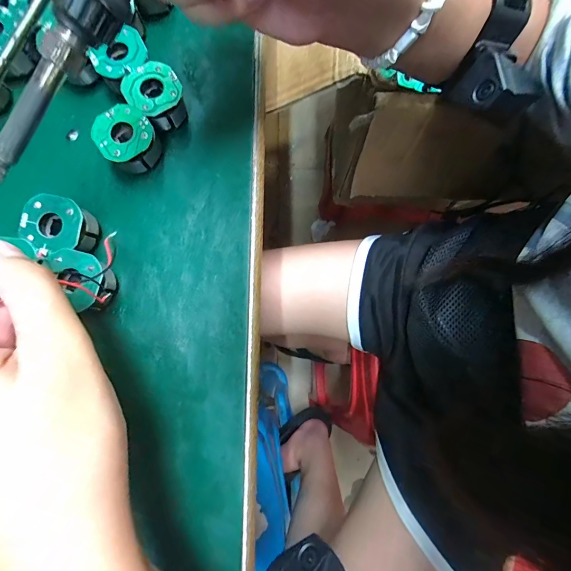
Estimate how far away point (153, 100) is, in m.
0.174
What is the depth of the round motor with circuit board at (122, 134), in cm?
18.1
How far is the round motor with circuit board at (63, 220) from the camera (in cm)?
17.1
